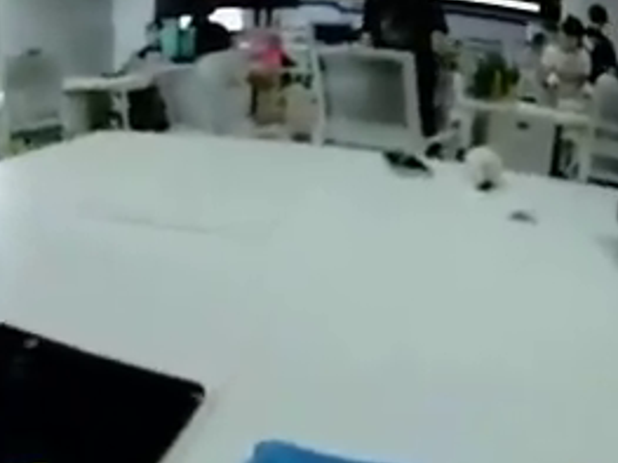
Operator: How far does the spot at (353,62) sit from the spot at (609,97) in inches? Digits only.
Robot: 62.8
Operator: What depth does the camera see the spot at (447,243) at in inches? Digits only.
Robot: 25.3
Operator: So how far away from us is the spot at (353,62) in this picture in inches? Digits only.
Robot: 73.1
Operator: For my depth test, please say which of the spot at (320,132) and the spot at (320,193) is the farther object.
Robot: spot at (320,132)
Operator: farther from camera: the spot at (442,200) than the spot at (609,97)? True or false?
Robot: false
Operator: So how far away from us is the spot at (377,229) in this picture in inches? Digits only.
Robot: 26.8
